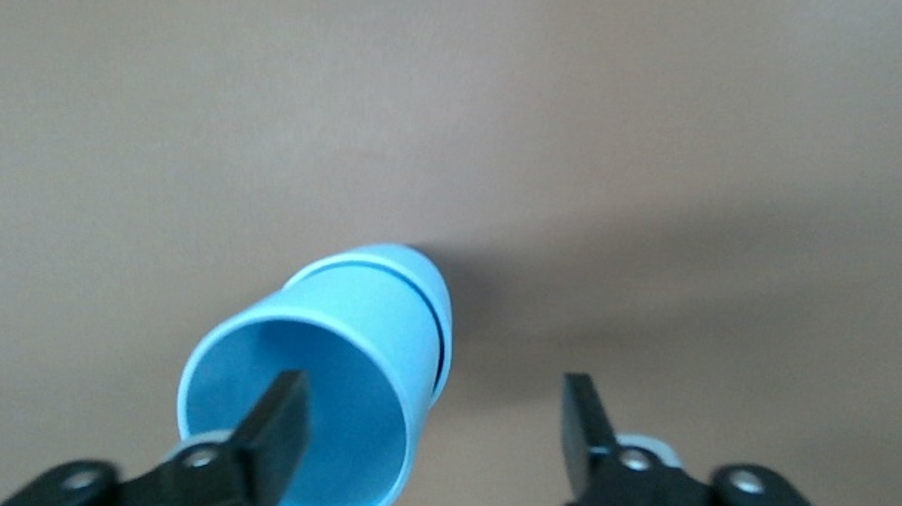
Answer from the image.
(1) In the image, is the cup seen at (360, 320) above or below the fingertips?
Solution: above
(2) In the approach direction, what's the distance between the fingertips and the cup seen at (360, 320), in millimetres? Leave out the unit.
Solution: 26
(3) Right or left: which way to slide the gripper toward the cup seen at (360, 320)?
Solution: left
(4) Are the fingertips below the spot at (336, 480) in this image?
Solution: no
